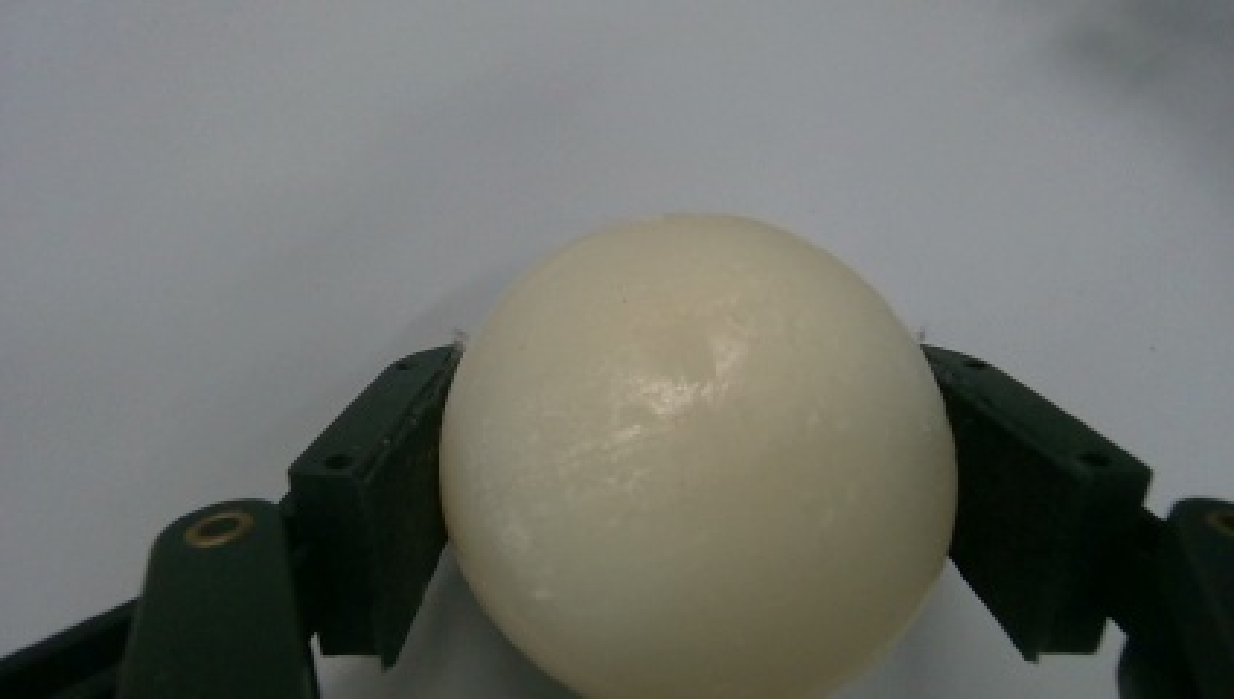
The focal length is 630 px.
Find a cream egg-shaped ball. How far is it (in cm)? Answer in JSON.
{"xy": [699, 458], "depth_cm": 6.7}
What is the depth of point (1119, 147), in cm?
14.5
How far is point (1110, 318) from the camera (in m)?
0.126
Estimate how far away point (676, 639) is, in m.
0.064
